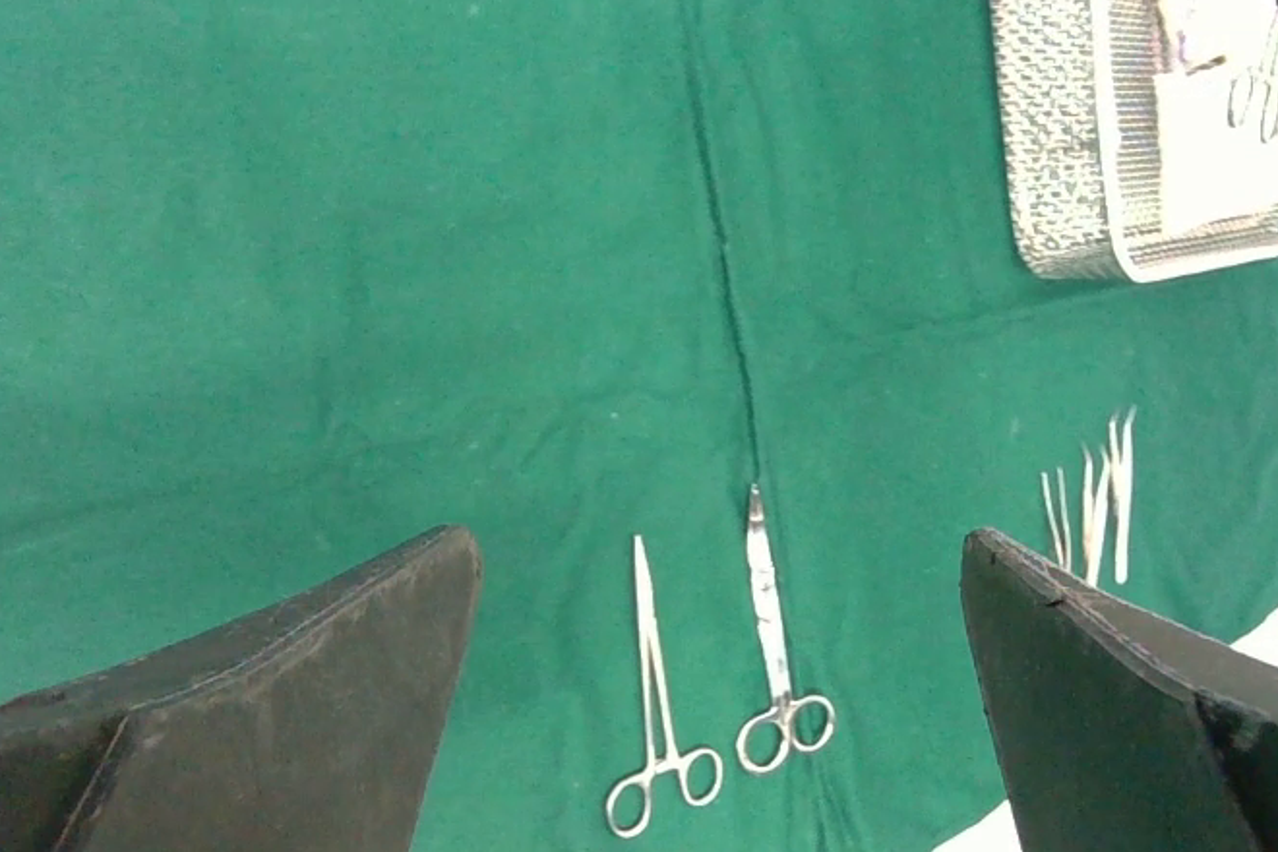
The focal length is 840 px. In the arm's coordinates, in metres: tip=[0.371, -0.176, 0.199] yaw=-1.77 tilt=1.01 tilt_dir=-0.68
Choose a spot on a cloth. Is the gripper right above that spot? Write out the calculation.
Cloth: at (517, 254)
Going straight down, the gripper lands at: (429, 479)
Error right in the image ≈ 0.032 m
Error up in the image ≈ 0.084 m
Image right, in the arm's axes = (cos(yaw), sin(yaw)) = (cos(-1.77), sin(-1.77)) = (-0.198, -0.980)
Image up, in the arm's axes = (-sin(yaw), cos(yaw)) = (0.980, -0.198)
Move = error right × image right + error up × image up = 0.032 × (-0.198, -0.980) + 0.084 × (0.980, -0.198) = (0.076, -0.048) m
New position = tip + move = (0.371, -0.176) + (0.076, -0.048) = (0.447, -0.224) m
Length of the move = √(0.076² + (-0.048)²) = 0.090 m
Lined up (within 0.02 m)? 0.090 ≥ 0.02, so no
